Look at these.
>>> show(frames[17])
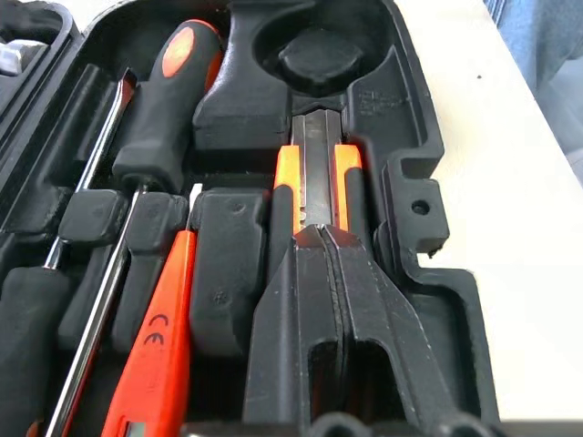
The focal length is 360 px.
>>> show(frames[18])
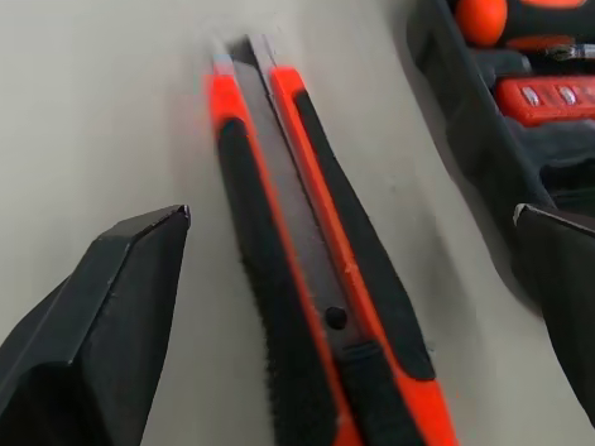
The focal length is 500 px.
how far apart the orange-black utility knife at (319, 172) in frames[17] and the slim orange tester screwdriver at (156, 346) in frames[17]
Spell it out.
Seventy millimetres.
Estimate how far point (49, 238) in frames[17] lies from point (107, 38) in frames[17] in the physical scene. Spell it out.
One hundred two millimetres.
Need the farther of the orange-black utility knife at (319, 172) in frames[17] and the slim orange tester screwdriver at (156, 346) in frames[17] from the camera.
The orange-black utility knife.
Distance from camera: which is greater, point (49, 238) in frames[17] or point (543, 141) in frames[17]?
Point (543, 141) in frames[17].
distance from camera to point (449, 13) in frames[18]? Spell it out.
One hundred fifty-one millimetres.
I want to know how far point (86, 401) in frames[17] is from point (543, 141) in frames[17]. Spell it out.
One hundred eighty millimetres.
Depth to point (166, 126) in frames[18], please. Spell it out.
One hundred forty-two millimetres.
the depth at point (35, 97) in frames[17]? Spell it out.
One hundred thirty-seven millimetres.
